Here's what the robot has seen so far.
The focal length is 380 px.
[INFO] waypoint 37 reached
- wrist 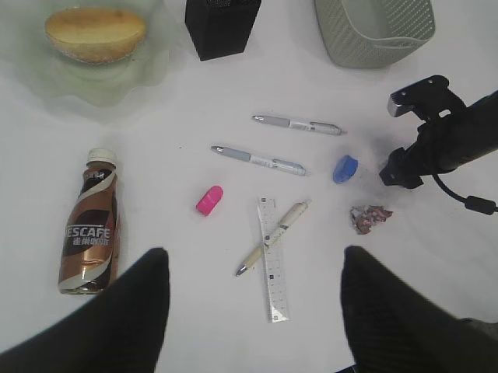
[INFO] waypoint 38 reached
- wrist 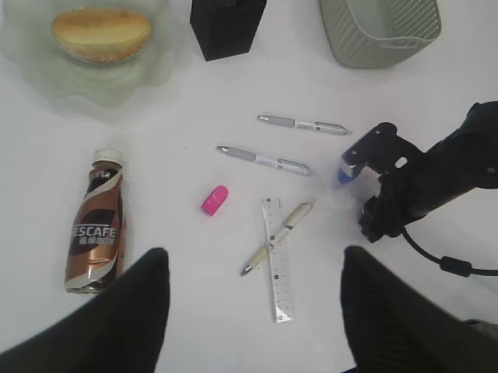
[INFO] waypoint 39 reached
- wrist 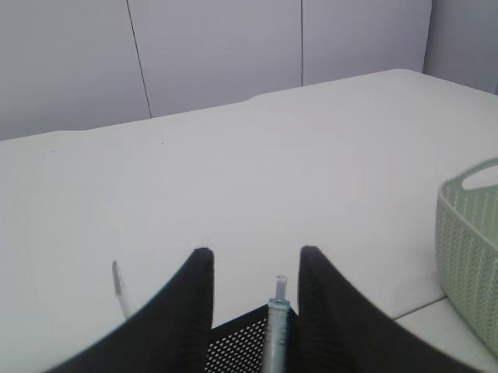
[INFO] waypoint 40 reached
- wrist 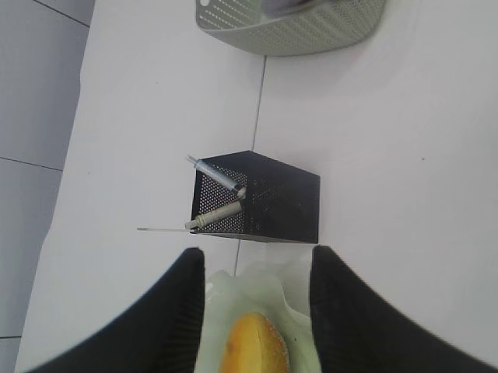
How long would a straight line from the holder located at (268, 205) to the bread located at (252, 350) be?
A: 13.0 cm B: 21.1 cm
A
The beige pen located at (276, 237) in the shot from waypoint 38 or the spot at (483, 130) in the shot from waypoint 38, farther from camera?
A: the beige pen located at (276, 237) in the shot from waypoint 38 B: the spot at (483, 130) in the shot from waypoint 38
A
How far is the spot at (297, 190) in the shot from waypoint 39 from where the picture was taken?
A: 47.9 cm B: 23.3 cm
A
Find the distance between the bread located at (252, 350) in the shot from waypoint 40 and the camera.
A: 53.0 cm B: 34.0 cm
B
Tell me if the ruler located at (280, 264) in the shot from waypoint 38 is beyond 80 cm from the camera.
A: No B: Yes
A
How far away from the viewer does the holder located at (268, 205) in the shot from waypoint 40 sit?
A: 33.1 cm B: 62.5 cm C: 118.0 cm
A
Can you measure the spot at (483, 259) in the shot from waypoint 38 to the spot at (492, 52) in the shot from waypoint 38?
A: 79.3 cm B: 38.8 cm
B
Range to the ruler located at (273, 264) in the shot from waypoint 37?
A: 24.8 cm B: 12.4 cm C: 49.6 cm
C
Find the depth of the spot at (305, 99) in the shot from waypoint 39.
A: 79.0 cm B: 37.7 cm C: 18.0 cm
A
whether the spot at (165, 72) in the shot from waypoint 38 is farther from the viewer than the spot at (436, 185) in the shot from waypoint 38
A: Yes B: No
A
